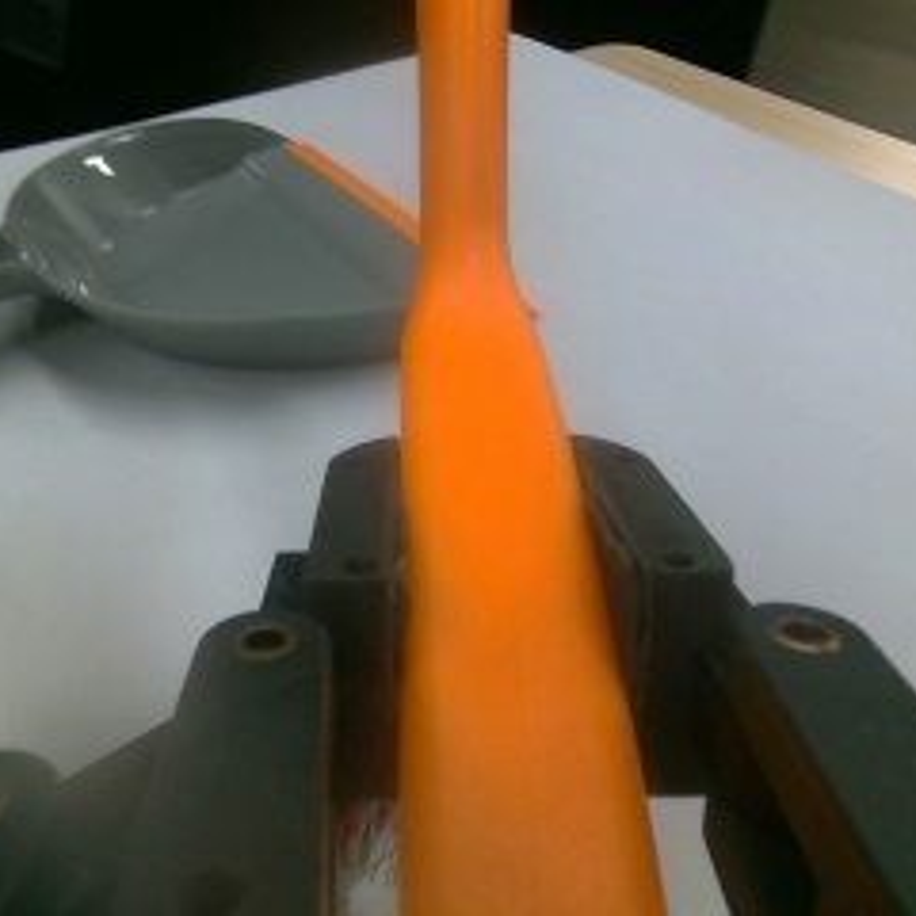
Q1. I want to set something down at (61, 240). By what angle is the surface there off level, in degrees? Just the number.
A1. 56

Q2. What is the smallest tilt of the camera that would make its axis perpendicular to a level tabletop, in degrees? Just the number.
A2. 47

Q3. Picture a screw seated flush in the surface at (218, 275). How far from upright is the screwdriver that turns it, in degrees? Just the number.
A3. 1

